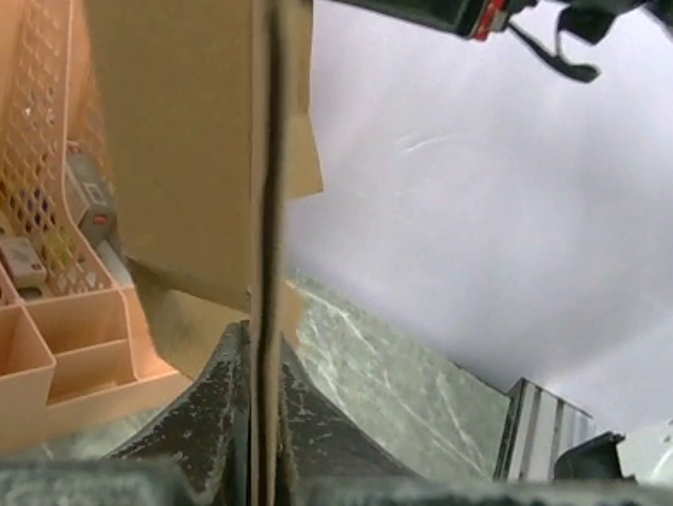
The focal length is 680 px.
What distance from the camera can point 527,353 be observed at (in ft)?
2.73

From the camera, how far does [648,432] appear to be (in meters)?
0.51

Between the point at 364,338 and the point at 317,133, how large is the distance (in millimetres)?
248

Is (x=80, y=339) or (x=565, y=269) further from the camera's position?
(x=565, y=269)

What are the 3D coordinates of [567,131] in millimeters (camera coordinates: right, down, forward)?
(234, -124, 717)

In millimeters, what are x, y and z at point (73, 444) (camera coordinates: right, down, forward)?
(-203, 148, 498)

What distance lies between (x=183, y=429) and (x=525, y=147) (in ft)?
2.28

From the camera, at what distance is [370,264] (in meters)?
0.85

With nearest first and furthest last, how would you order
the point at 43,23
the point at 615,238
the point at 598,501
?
the point at 598,501 → the point at 43,23 → the point at 615,238

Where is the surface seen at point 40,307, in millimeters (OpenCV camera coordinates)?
(-221, 40, 483)

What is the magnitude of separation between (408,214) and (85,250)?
390mm

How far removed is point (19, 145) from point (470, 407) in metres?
0.55

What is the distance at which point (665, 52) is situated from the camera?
0.66 metres

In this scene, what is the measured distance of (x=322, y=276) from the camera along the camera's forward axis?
0.87 m

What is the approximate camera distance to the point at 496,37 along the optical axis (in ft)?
2.30

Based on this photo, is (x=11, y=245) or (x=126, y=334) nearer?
(x=126, y=334)

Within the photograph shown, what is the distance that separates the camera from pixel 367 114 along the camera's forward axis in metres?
0.78

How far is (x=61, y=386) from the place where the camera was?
0.51 metres

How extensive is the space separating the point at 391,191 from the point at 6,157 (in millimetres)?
426

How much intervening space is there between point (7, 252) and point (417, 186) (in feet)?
1.47

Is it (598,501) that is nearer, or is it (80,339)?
(598,501)

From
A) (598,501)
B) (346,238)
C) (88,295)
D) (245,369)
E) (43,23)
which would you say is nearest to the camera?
(598,501)

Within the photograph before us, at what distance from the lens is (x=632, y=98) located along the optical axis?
68.6 cm
